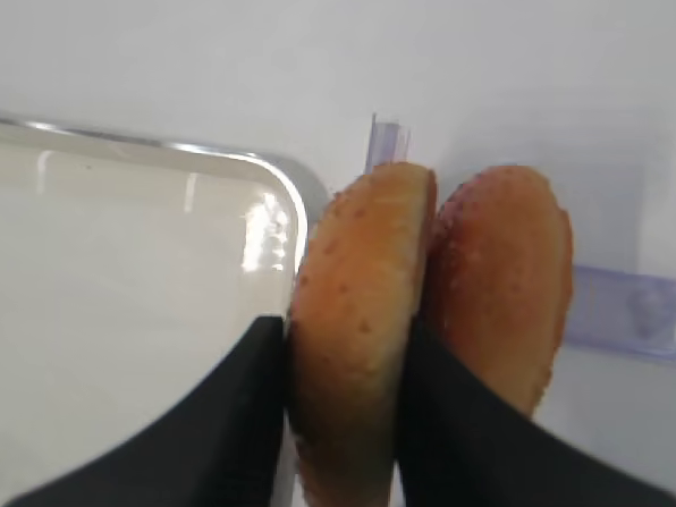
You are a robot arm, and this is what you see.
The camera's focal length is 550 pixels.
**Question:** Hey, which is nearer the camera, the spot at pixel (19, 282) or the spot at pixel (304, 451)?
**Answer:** spot at pixel (304, 451)

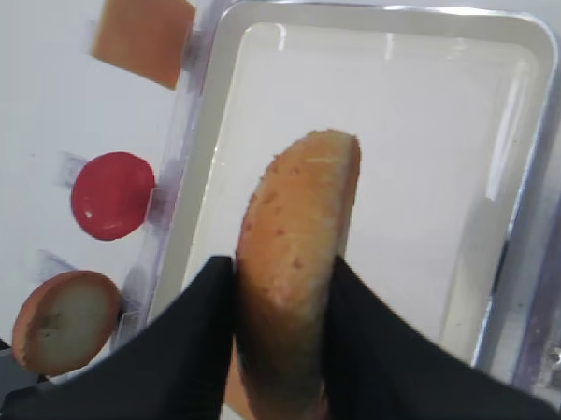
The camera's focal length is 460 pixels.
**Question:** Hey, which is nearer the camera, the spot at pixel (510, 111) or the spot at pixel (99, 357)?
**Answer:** spot at pixel (510, 111)

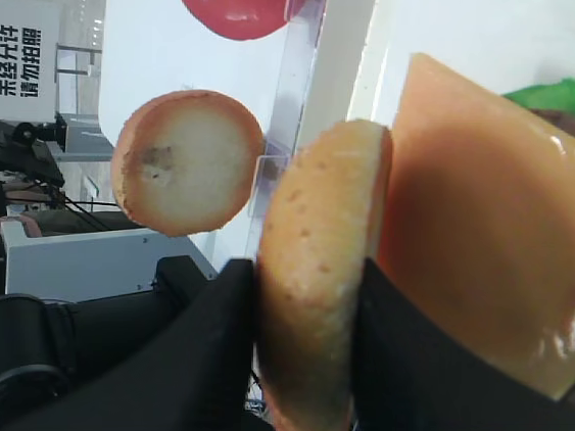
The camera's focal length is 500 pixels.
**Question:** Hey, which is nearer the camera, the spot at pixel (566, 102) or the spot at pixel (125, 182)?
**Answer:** spot at pixel (566, 102)

